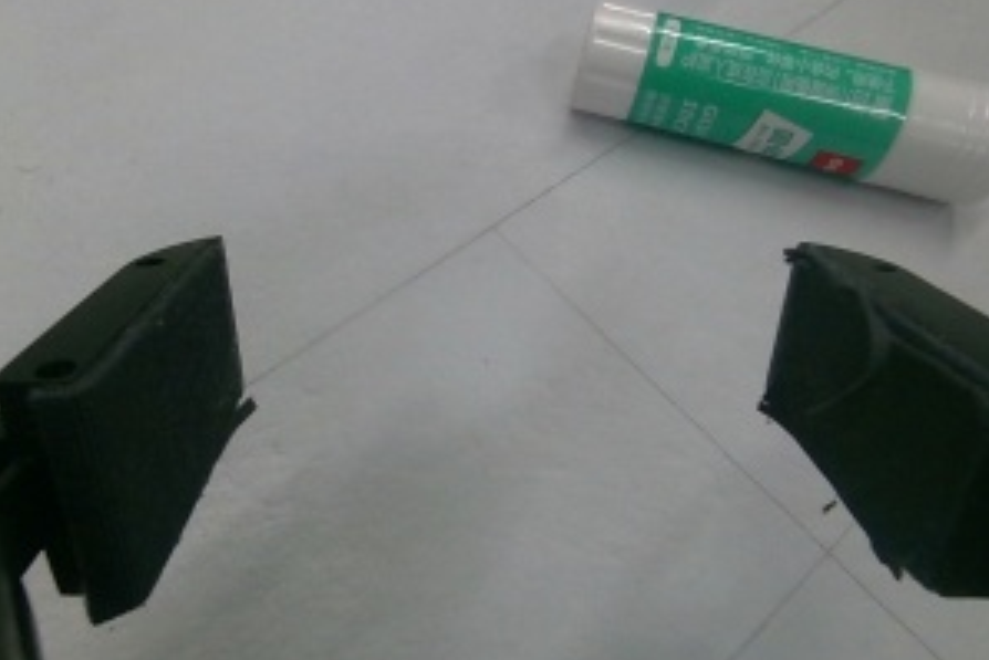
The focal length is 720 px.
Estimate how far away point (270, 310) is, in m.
0.15
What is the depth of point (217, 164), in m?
0.16
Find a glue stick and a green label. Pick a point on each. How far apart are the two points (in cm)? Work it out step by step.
Glue stick: at (914, 131), depth ≈ 15.2 cm
Green label: at (778, 97), depth ≈ 15.6 cm
Offset in the image plane ≈ 2.9 cm
Depth offset = 15.6 − 15.2 = 0.4 cm
Distance = √(offset in the image plane² + depth offset²) = √(2.9² + 0.4²) = 2.9 cm
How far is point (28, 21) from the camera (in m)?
0.18
